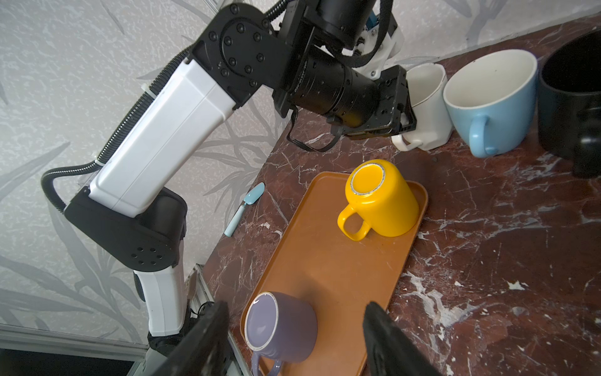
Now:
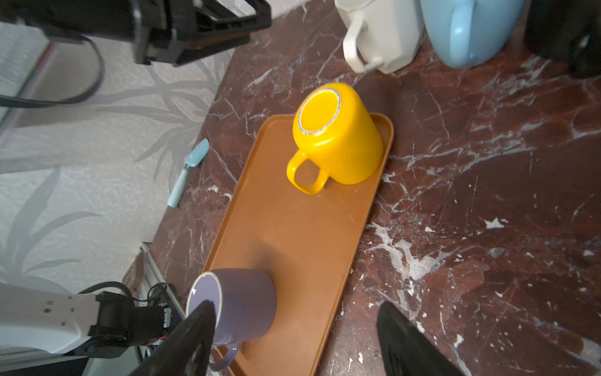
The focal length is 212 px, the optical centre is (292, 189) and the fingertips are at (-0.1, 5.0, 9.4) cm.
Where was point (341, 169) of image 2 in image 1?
[382, 223]
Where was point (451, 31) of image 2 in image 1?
[470, 135]
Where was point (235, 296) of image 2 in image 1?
[285, 317]
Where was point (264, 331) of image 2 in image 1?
[305, 356]
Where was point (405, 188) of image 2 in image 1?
[437, 246]
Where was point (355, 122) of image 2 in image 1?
[396, 190]
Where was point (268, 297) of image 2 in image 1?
[310, 326]
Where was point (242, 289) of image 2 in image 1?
[291, 313]
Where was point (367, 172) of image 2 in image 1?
[404, 228]
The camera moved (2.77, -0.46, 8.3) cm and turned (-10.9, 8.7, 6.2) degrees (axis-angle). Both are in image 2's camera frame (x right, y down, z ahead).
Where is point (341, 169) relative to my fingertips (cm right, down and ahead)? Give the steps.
In image 1: (382, 223)
Lens distortion: small
With the camera's turn undone = (382, 223) rotated by (10.9, -8.7, -6.2) degrees = (346, 174)
Shift in x = 346 − 341 = 5 px, too small to triangulate
Depth ≈ 24.0 cm
Right of the camera = (x − centre x) × depth ÷ focal length = (341 − 292) × 24.0 ÷ 212 = 5.5 cm
Down from the camera = (y − centre y) × depth ÷ focal length = (169 − 189) × 24.0 ÷ 212 = -2.3 cm
From the fingertips = (right, down, depth) − fingertips = (5.5, -2.3, 24.0) − (-0.1, 5.0, 9.4) = (5.6, -7.3, 14.6) cm
Would closing now pinch that exact spot? no
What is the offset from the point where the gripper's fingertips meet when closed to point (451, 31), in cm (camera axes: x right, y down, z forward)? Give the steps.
In image 1: (470, 135)
Lens distortion: small, but non-square pixels can throw off triangulation
Depth ≈ 17.2 cm
Right of the camera ≈ 13.0 cm
Down from the camera ≈ -12.1 cm
From the fingertips = (right, down, depth) − fingertips = (13.0, -12.1, 17.2) − (-0.1, 5.0, 9.4) = (13.1, -17.1, 7.8) cm
Would closing now pinch that exact spot? no
